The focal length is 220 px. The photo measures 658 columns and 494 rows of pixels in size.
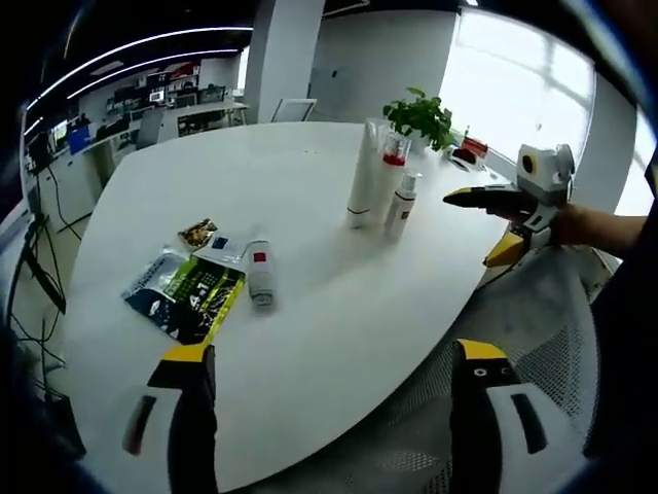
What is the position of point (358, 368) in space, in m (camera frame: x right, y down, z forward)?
(0.025, 0.126, 0.197)

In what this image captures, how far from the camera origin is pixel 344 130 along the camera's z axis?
3.593ft

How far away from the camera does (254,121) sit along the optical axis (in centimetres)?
244.7

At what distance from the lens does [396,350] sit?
218mm

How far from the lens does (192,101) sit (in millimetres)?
2556

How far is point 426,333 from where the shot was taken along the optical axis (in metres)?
0.239

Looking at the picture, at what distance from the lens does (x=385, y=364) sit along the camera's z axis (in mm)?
204

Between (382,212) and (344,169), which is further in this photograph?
(344,169)

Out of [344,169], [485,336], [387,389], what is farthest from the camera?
[344,169]

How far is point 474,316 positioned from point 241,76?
19.828 ft

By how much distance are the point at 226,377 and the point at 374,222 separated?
0.343m

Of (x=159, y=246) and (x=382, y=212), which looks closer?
(x=159, y=246)

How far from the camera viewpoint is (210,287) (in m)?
0.235

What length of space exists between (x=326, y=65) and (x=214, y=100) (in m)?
2.009

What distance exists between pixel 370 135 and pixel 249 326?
28.6 cm

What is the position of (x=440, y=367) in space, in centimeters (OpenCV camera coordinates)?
(12.7, 14.5, 20.7)

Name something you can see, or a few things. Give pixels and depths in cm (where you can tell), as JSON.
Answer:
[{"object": "red label", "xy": [260, 258], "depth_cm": 25.2}, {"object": "white table", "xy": [308, 309], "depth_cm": 24.5}, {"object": "grey mesh chair", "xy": [514, 319]}, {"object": "potted plant", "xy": [417, 115], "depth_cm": 84.6}]

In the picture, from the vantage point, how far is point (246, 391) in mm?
159
